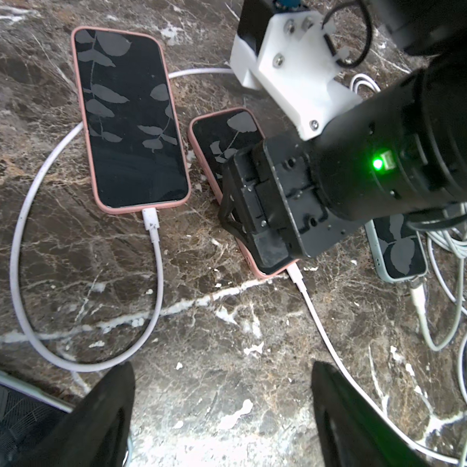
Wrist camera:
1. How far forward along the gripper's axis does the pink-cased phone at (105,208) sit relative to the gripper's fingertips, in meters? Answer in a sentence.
The fingertips would draw even with the pink-cased phone at (105,208) after a forward move of 0.113 meters.
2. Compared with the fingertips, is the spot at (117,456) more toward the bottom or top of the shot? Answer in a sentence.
The spot at (117,456) is nearer the bottom of the shot than the fingertips.
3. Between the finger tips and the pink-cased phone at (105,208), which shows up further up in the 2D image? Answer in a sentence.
The pink-cased phone at (105,208) is further up in the 2D image.
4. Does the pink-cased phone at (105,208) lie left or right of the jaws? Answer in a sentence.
The pink-cased phone at (105,208) is positioned to the gripper's left.
